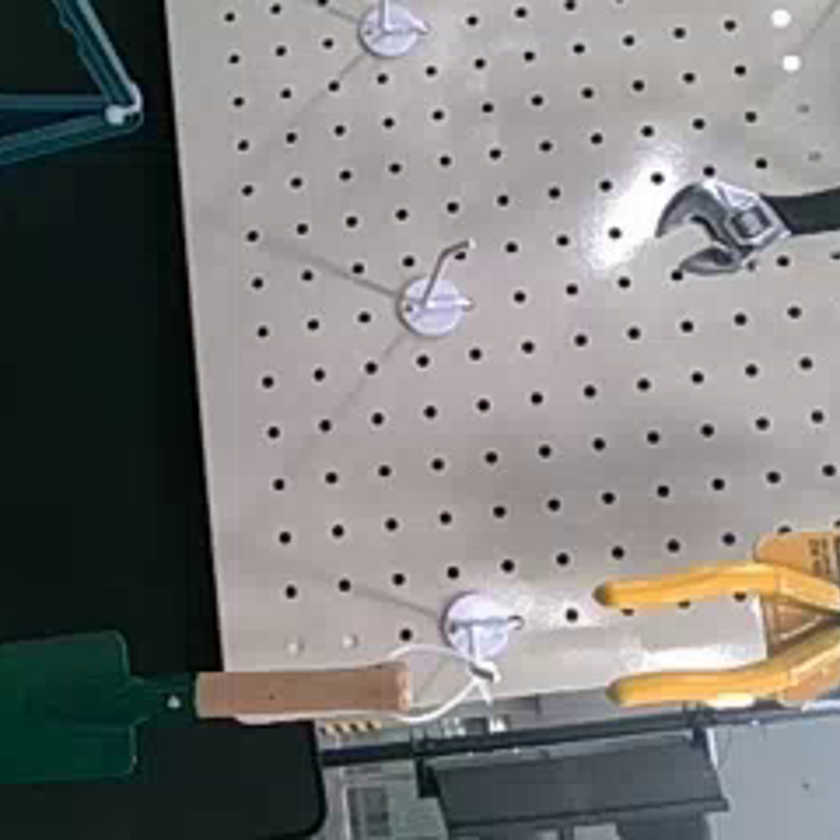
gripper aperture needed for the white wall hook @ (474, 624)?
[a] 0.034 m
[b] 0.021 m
[a]
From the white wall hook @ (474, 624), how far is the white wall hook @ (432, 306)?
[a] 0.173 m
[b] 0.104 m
[a]
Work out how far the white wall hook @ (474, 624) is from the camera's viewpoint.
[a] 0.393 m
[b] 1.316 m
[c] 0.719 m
[a]
